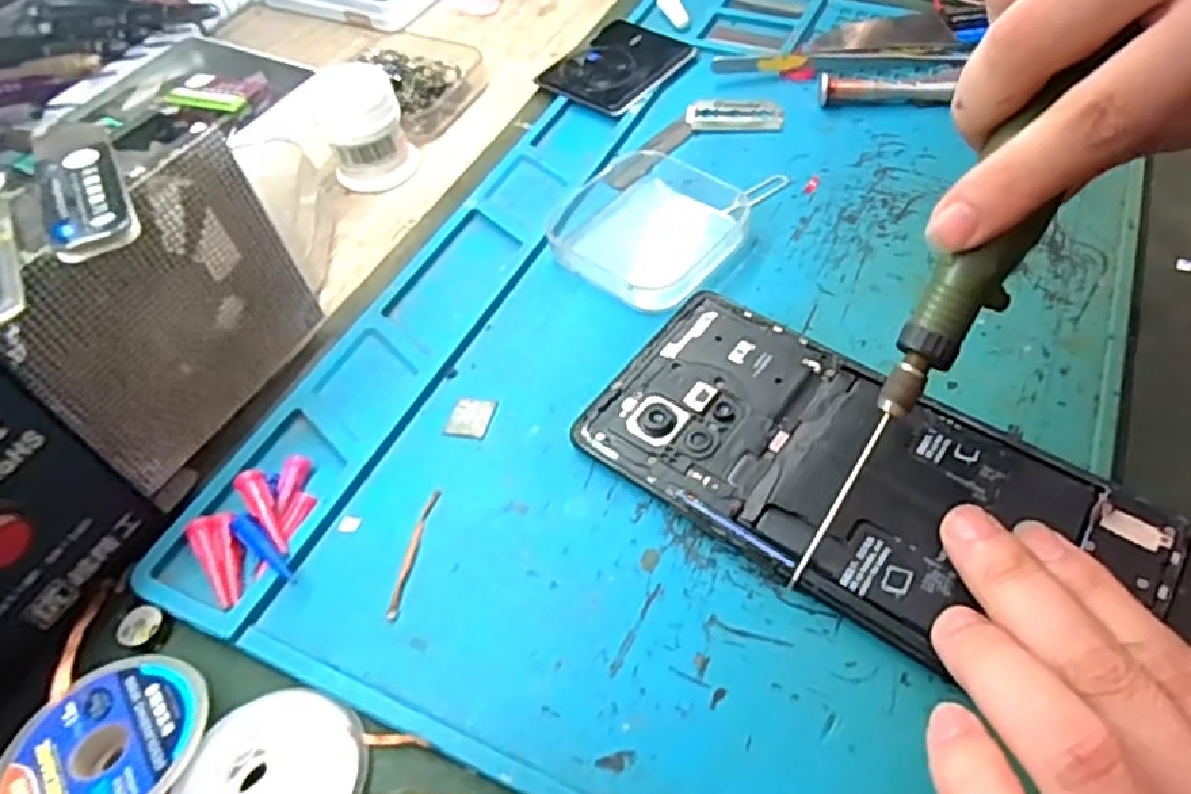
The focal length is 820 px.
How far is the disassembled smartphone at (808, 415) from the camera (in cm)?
23.6
